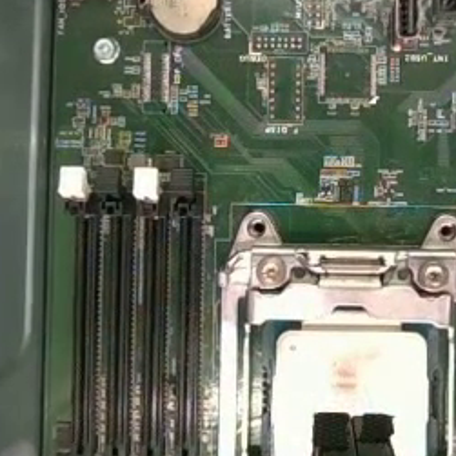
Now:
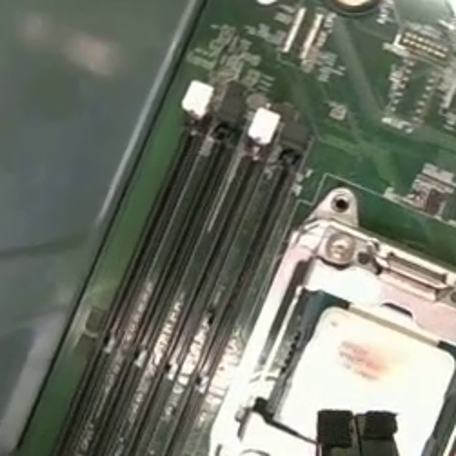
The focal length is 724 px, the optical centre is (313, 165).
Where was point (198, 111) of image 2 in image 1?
[79, 194]
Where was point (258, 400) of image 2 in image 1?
[251, 450]
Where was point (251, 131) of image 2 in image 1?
[136, 194]
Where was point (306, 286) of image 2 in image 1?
[252, 321]
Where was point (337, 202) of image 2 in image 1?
[253, 227]
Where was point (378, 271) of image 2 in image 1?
[317, 279]
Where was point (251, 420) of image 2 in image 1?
out of view
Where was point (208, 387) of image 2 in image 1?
out of view
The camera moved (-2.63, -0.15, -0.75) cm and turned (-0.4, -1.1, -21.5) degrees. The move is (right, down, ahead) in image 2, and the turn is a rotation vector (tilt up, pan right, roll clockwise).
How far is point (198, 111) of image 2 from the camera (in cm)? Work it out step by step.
Match in image 1: (79, 194)
Lens distortion: small
Without the rotation = (79, 194) rotated by (0.4, 1.1, 21.5) degrees = (100, 104)
Shift in x = 100 - 198 = -98 px
Pixels from centre = 100 - 313 = -213 px
Depth = (focal length × move right - pixels from centre × move ahead) / shift = (724 × (-2.63) - (-213) × (-0.75)) / (-98) = (-1904.12 - 159.75) / (-98) = -2063.87 / (-98) = 21.1 cm
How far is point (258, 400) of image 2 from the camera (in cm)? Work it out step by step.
Match in image 1: (251, 450)
Lens distortion: small
Without the rotation = (251, 450) rotated by (0.4, 1.1, 21.5) degrees = (166, 404)
Shift in x = 166 - 258 = -92 px
Pixels from centre = 166 - 313 = -147 px
Depth = (focal length × move right - pixels from centre × move ahead) / shift = (724 × (-2.63) - (-147) × (-0.75)) / (-92) = (-1904.12 - 110.25) / (-92) = -2014.37 / (-92) = 21.9 cm
